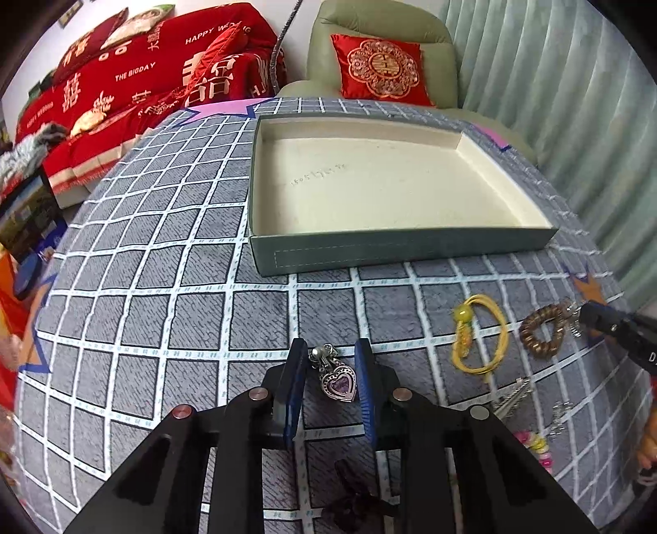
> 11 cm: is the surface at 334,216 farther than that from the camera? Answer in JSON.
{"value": true}
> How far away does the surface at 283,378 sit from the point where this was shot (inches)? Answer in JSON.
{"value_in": 4}
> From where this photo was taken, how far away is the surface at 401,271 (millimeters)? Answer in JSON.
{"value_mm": 168}
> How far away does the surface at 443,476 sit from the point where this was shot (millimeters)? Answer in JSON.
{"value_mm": 44}
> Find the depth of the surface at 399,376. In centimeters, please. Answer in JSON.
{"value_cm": 13}
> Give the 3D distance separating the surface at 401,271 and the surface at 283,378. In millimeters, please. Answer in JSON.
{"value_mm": 111}
